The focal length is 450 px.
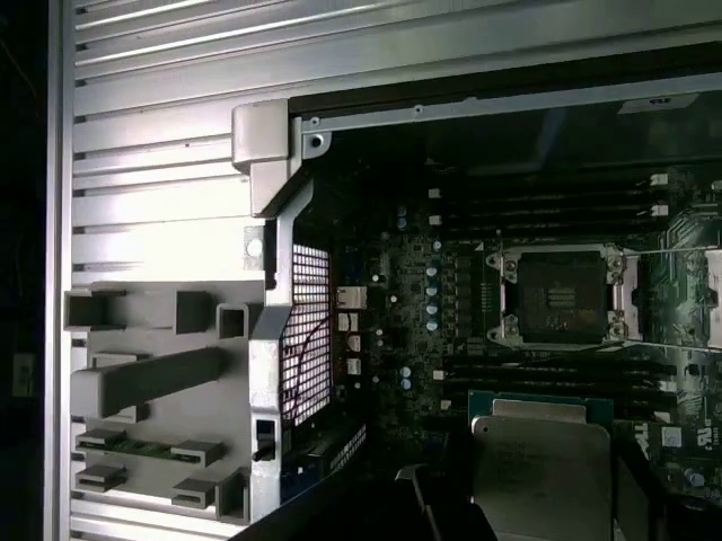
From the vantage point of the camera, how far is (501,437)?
15.5cm

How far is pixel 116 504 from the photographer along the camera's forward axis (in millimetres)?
425

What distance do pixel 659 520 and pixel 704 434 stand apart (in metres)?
0.213

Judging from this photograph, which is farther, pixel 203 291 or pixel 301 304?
pixel 203 291

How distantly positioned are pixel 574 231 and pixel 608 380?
100 mm

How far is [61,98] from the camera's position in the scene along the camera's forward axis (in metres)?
0.460

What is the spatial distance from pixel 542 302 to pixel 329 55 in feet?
0.848

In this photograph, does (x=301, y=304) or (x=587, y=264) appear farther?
(x=587, y=264)

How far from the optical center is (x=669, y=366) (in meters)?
0.277

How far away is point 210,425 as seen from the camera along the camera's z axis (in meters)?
0.389

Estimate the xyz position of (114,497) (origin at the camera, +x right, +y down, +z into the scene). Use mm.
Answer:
(-236, 211, 426)

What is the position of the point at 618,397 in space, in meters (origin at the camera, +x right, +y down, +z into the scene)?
(0.167, 0.076, 0.286)

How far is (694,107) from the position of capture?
18.0 centimetres

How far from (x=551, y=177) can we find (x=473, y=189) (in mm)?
52

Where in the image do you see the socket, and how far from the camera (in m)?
(561,295), 0.300 m

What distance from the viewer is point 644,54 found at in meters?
0.165

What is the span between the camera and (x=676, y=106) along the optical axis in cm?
17.8

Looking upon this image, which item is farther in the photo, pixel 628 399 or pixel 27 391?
pixel 27 391

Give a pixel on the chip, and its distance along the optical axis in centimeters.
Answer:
[540,475], 14.8 centimeters
